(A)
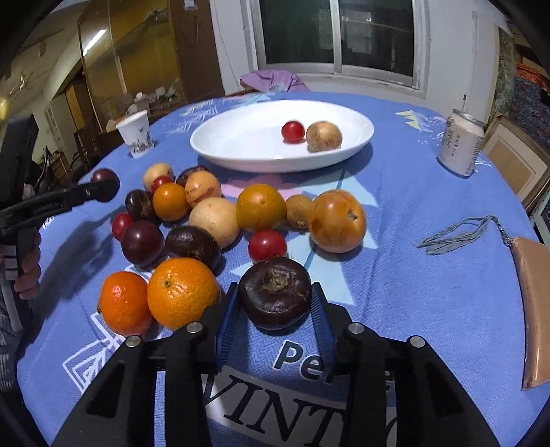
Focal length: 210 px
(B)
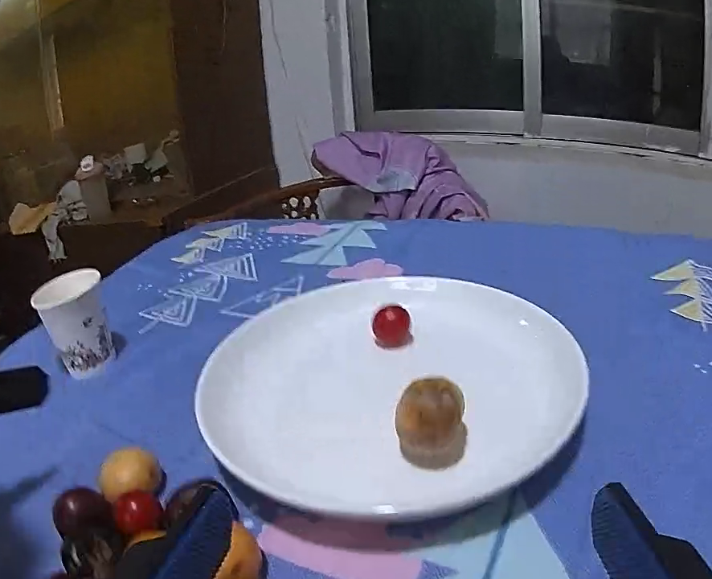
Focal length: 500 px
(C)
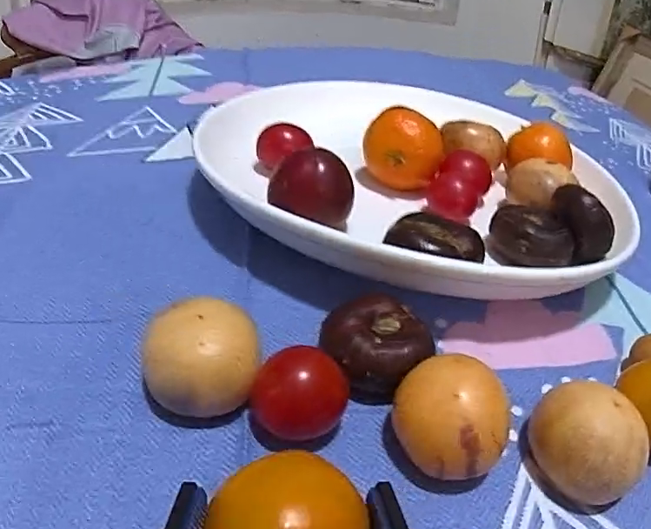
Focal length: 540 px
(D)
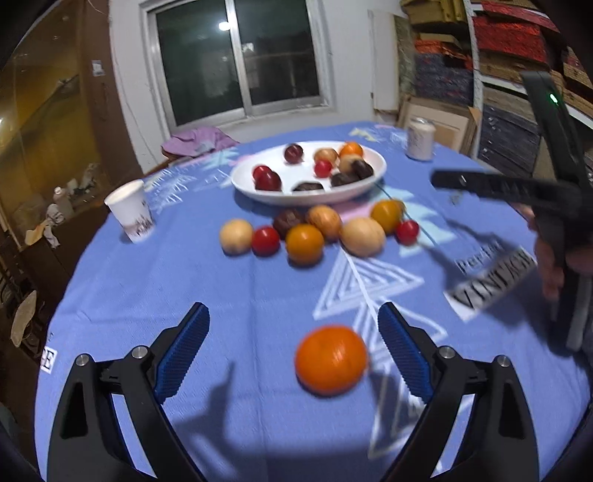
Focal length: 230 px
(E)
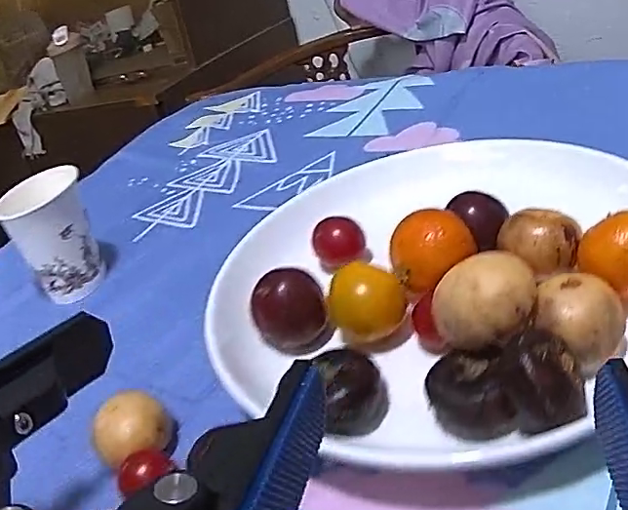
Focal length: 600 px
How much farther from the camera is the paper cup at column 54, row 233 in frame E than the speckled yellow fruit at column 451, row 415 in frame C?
24.9 cm
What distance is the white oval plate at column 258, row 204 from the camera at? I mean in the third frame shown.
21.5 cm
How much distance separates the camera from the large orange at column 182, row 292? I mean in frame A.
10.2 cm
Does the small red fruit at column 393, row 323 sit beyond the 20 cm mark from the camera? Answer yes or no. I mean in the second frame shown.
yes
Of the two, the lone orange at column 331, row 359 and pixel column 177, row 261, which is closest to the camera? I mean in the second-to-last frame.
the lone orange at column 331, row 359
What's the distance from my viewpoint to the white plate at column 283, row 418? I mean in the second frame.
32.1 cm
